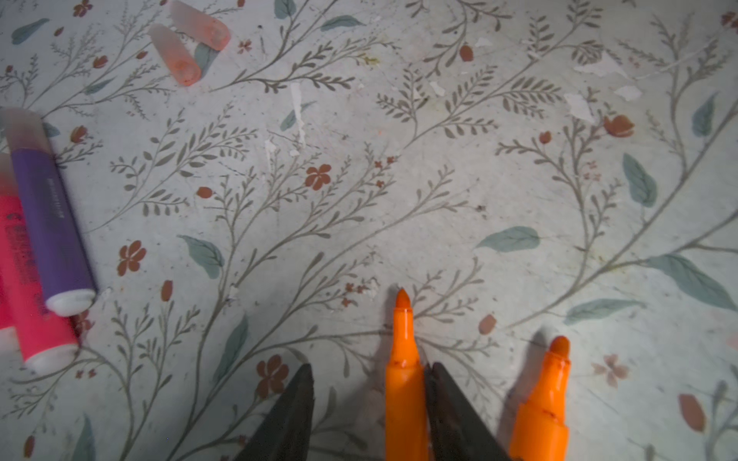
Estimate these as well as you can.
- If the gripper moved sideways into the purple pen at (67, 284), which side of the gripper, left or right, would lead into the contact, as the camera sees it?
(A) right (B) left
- B
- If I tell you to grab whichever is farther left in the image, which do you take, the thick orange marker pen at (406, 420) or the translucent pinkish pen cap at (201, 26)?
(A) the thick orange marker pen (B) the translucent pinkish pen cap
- B
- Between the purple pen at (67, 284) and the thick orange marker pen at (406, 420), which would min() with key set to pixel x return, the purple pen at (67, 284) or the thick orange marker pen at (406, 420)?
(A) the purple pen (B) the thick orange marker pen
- A
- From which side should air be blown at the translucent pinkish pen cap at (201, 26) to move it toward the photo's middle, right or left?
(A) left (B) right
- A
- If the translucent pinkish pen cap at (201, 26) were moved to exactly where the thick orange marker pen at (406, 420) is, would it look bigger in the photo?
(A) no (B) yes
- B
